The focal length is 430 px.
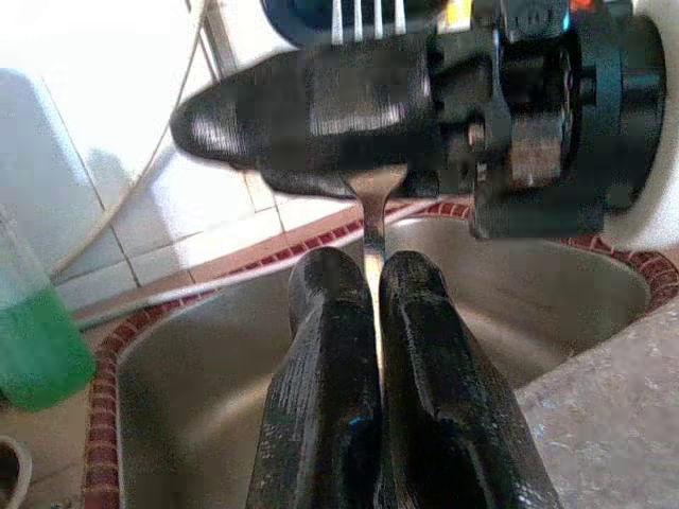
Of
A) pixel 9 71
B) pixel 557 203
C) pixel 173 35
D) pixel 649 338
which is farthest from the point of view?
pixel 173 35

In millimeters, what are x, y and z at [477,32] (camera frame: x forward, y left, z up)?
(97, -31, 51)

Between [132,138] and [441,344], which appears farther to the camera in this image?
[132,138]

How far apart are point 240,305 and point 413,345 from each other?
0.430 m

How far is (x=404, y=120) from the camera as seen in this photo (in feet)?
0.316

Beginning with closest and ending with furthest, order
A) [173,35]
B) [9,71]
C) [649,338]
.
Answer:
[649,338], [9,71], [173,35]

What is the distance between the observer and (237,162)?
0.117 meters

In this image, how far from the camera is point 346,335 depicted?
0.067 metres

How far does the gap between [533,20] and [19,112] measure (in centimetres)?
49.8

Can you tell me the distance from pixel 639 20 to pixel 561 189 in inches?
1.50

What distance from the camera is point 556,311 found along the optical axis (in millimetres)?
430

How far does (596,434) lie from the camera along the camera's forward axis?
0.588 feet

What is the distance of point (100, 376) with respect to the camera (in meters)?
0.350

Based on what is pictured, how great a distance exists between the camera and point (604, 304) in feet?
1.229

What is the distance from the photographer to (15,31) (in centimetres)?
40.7

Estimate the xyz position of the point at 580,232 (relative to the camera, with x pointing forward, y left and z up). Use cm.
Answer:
(10.2, -5.8, 0.5)

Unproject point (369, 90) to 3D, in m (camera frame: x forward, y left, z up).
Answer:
(0.098, -0.006, 0.037)

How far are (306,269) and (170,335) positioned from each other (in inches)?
15.13

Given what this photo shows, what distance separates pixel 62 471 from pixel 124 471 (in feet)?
0.115

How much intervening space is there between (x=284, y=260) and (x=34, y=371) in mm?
254

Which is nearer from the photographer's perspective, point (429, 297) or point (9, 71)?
point (429, 297)

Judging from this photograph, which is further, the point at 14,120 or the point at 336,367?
the point at 14,120

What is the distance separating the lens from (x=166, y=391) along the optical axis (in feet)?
1.380
